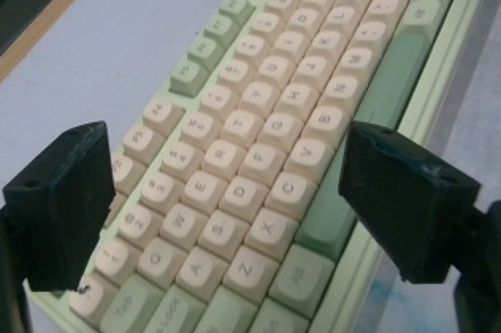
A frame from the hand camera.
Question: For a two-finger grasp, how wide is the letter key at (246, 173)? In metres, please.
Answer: ~0.017 m.

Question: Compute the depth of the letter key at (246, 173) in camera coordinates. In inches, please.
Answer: ~6.2 in.

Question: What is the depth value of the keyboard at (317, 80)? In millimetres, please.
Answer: ~170 mm.

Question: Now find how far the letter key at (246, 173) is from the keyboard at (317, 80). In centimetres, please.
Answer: ~6.0 cm.

